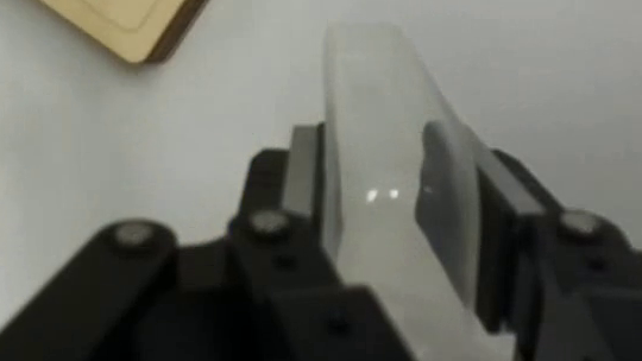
Between the handle at (375,133) and the spot at (541,242), the one more in the foreground is the spot at (541,242).
Measured from the camera, the spot at (526,154) is 30.1cm away.
Looking through the camera, the spot at (611,82) is about 29.5cm away.
The depth at the spot at (464,260) is 16.2cm.
Relative to the spot at (270,270), the spot at (75,17) is further back by 15.0cm.
In the real scene, the spot at (611,82) and the handle at (375,133) are separated by 14.7cm, point to point.
The z-distance from the camera to the spot at (297,102) is 30.2cm.
